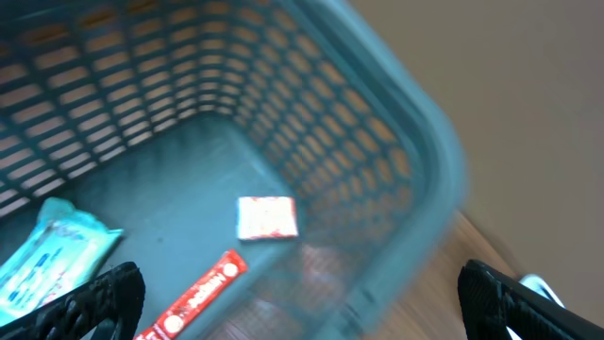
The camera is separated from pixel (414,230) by 21.2 centimetres.
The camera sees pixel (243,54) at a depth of 34.8 centimetres.
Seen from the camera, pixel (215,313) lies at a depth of 36.2 centimetres.
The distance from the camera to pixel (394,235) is 21.9 centimetres.
